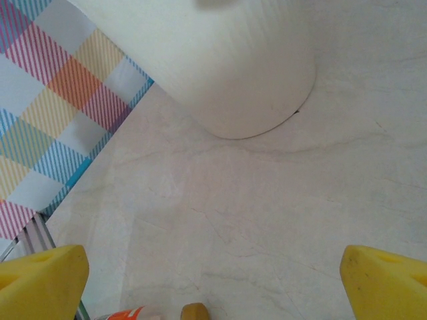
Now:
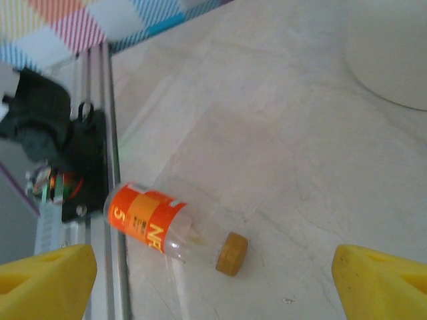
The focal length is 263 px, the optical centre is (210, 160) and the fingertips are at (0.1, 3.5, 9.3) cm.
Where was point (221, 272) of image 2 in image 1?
out of view
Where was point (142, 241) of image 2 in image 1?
out of view
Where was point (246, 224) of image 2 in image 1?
[200, 290]
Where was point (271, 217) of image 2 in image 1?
[213, 272]
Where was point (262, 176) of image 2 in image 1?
[193, 244]
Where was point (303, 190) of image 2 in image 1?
[224, 235]
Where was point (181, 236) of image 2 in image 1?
out of view
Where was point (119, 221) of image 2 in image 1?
out of view
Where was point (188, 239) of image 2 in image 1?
out of view
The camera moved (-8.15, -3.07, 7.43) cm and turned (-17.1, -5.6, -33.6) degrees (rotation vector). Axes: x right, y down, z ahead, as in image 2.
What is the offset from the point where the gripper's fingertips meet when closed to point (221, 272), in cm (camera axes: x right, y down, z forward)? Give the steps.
Match in image 1: out of view, so can't triangulate
Depth ≈ 25.4 cm
Right of the camera = (x - centre x) × depth / focal length = (221 - 210) × 25.4 / 263 = 1.1 cm
Down from the camera = (y - centre y) × depth / focal length = (272 - 160) × 25.4 / 263 = 10.8 cm
Offset = (right, down, depth) - fingertips = (1.1, 10.8, 25.4) - (0.1, 3.5, 9.3) = (1.0, 7.3, 16.1) cm
Is that point where the fingertips would close? no
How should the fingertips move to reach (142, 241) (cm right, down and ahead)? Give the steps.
Match in image 1: out of view, so can't triangulate
Depth ≈ 27.5 cm
Right of the camera = (x - centre x) × depth / focal length = (142 - 210) × 27.5 / 263 = -7.1 cm
Down from the camera = (y - centre y) × depth / focal length = (241 - 160) × 27.5 / 263 = 8.5 cm
Offset = (right, down, depth) - fingertips = (-7.1, 8.5, 27.5) - (0.1, 3.5, 9.3) = (-7.2, 5.0, 18.2) cm
Is that point where the fingertips would close? no
